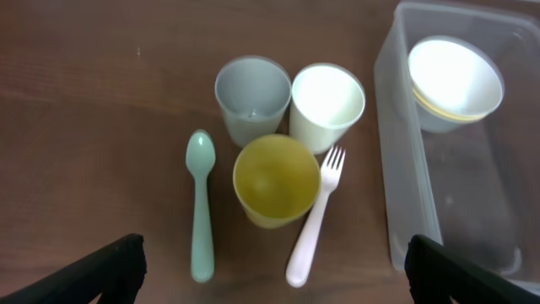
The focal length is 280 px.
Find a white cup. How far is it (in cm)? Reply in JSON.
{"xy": [329, 96], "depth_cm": 31.0}
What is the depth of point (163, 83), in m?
0.361
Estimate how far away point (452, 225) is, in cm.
31.7
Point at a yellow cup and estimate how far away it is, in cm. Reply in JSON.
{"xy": [276, 173], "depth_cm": 28.9}
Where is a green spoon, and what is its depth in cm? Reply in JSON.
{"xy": [201, 152], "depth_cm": 31.1}
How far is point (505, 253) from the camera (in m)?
0.309
